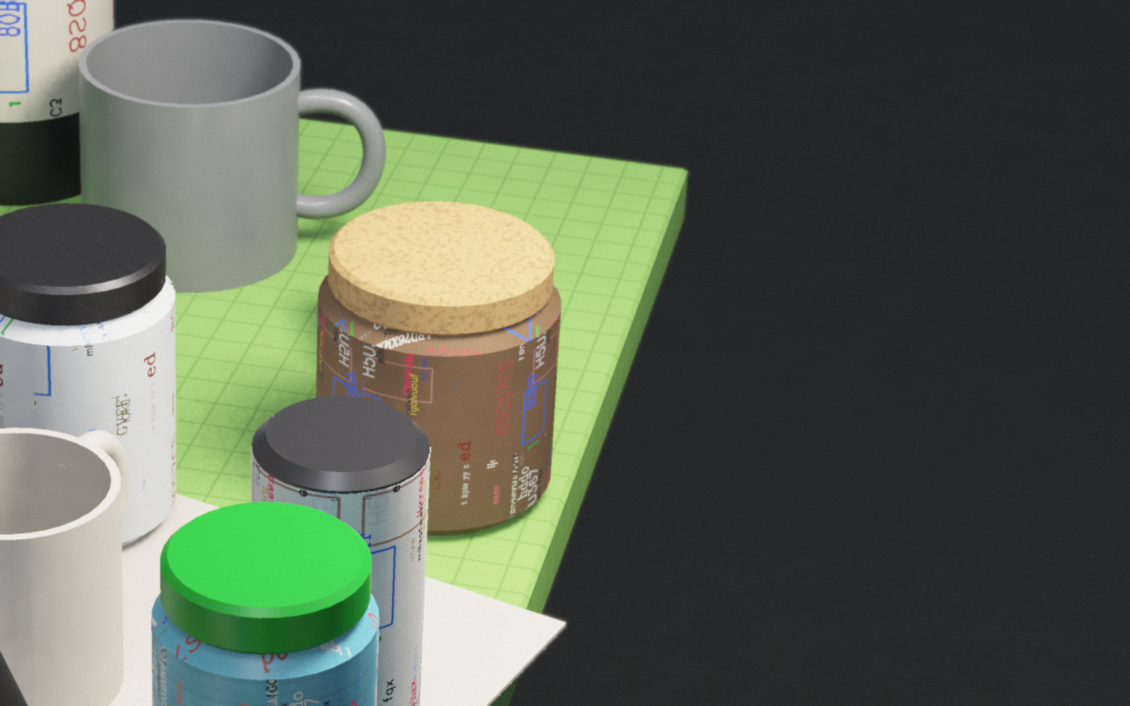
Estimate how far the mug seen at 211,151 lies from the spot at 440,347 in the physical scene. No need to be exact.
Around 211 millimetres
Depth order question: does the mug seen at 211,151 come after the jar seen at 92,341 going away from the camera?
Yep
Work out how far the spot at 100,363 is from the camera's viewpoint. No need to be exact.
Around 1050 millimetres
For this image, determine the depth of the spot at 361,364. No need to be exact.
Around 1088 millimetres
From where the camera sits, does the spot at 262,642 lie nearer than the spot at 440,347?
Yep
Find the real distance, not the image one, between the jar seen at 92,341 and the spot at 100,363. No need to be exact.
Around 9 millimetres
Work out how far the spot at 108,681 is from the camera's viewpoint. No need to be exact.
Around 1008 millimetres
